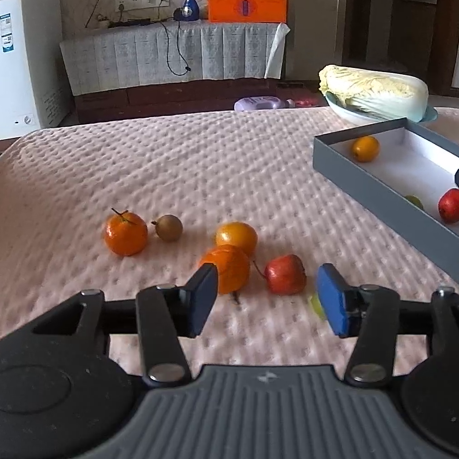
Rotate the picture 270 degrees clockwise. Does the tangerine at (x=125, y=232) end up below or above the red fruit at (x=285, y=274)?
below
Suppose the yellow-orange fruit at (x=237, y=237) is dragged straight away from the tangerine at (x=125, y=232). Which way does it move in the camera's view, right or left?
right
